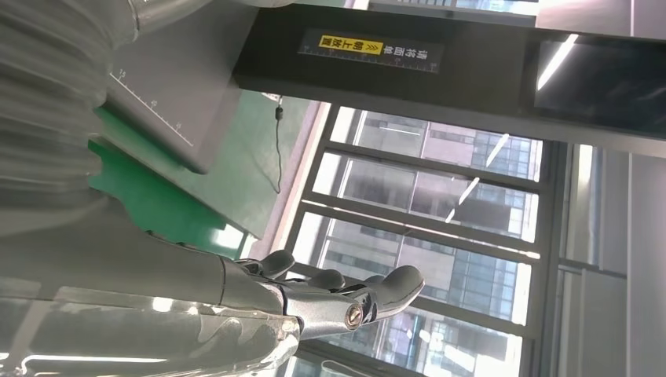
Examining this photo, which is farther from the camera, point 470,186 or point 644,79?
point 470,186

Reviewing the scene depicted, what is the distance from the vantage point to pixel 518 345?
228.6 cm

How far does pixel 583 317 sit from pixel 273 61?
2.549 metres

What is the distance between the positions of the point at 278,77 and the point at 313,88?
54mm

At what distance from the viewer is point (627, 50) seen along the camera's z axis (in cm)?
39.7

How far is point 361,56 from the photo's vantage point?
0.462 metres

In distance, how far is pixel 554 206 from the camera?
2.532m

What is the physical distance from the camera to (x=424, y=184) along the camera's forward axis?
2.860m

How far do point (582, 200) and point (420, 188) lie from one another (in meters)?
1.159

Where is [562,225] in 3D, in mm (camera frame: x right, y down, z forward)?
(1680, 234, 2439)

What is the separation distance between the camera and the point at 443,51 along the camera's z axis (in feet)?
1.436

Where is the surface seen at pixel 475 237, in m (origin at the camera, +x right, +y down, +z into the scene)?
(1.114, 0.347, 2.614)

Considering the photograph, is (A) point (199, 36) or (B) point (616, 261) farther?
(B) point (616, 261)

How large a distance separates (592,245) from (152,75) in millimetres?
2804

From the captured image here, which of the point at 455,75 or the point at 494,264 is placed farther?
the point at 494,264

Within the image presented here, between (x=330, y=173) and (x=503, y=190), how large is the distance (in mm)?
1450

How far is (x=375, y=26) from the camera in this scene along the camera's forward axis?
0.471m

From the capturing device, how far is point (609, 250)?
2222 mm

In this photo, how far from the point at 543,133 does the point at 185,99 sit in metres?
0.433

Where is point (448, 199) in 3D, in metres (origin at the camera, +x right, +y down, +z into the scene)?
(0.954, 0.058, 2.773)

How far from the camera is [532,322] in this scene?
2.294m
